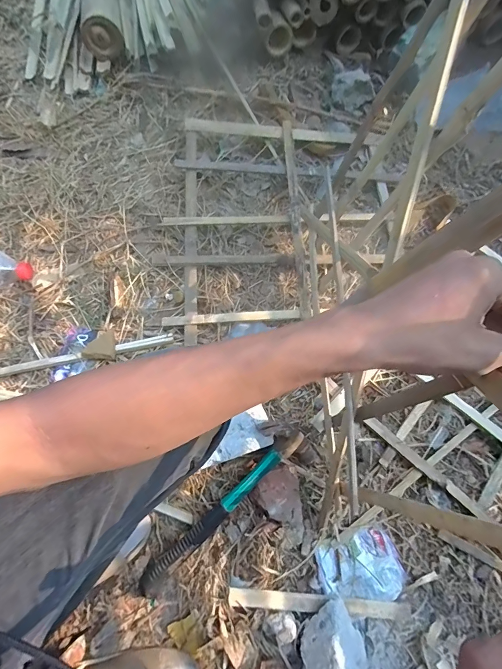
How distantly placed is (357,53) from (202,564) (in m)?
1.217

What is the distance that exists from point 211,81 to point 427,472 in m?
0.943

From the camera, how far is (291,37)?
86.0cm

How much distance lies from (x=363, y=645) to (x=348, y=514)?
18.0 centimetres

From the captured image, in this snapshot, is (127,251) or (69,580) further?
(127,251)

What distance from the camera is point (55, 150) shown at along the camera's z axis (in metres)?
0.782

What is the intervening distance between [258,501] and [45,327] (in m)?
0.482

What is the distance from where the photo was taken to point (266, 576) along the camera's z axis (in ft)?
1.789

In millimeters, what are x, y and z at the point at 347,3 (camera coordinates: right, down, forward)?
(228, -780, 838)

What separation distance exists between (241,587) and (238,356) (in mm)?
476

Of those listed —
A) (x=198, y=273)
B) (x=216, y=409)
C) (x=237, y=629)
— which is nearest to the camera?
(x=216, y=409)

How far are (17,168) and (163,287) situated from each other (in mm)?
432

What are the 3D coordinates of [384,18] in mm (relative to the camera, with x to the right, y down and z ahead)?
(328, -773, 873)

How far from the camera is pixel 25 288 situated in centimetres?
67.2

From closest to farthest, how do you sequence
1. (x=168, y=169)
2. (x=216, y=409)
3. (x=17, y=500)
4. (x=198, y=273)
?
(x=216, y=409)
(x=17, y=500)
(x=198, y=273)
(x=168, y=169)

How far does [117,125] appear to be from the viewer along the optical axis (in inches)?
32.11

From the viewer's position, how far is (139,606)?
20.76 inches

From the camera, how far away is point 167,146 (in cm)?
80.4

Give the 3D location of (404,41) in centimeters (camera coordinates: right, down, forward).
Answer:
(36.3, -69.2, 84.2)

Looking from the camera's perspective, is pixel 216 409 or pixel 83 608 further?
pixel 83 608

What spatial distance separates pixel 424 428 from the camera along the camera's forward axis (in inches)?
24.42

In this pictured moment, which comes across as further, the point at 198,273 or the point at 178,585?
the point at 198,273

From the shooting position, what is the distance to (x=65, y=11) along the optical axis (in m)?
0.860
